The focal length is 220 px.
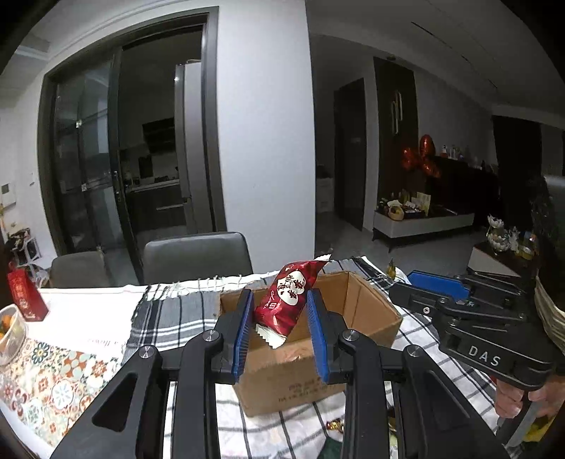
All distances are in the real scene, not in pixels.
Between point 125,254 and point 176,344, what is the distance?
1.395m

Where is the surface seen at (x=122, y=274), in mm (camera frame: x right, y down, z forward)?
(-1293, 278, 1420)

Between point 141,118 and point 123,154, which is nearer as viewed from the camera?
point 141,118

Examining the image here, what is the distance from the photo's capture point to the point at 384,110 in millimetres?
1936

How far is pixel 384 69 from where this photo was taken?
1.730 metres

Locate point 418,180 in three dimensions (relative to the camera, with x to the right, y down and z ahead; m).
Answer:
(1.742, -0.755, 2.262)

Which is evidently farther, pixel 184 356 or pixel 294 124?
pixel 294 124

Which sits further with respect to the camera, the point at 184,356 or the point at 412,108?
the point at 412,108

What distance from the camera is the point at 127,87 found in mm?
2122

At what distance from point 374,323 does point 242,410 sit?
10.01 inches

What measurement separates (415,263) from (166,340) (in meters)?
2.277

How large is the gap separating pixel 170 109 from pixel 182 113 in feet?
6.624

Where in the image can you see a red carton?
(26, 296)

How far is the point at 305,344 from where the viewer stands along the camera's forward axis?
0.389 metres

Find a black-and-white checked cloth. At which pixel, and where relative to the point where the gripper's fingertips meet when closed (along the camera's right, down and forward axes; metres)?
(176, 314), offset (-0.259, 0.151, 0.347)

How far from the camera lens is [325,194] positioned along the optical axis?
3.474m

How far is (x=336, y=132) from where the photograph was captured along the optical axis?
120.63 inches

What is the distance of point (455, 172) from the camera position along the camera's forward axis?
225.3 centimetres

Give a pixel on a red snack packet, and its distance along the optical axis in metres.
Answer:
(287, 300), 0.112 metres

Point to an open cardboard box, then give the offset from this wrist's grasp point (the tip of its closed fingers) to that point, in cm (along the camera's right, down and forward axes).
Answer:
(367,310), offset (14.5, 8.2, 19.5)

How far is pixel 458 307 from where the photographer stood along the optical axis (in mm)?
94
